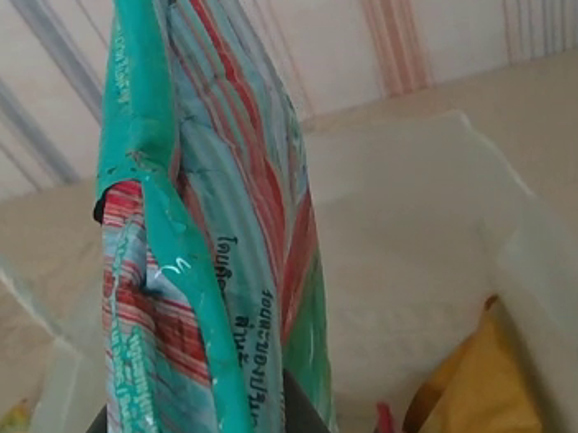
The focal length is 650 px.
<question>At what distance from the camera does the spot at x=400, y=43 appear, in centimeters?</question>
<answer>The depth is 55 cm.</answer>
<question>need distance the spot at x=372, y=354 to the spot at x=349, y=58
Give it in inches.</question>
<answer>About 10 in, straight-line.</answer>
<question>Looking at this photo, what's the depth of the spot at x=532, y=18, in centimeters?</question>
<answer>Close to 54 cm.</answer>
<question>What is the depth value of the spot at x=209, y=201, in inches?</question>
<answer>3 in from the camera.</answer>
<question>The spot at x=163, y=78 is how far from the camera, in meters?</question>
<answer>0.08 m or so.</answer>
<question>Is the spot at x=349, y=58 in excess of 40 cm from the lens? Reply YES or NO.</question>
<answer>YES.</answer>
